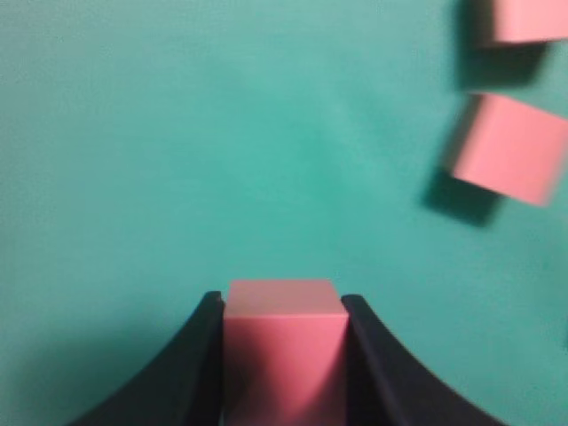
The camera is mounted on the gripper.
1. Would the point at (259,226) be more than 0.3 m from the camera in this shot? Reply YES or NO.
NO
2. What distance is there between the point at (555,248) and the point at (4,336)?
approx. 0.264 m
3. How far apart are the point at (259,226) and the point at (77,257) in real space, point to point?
approx. 0.088 m
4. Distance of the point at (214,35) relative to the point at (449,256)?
approx. 0.136 m
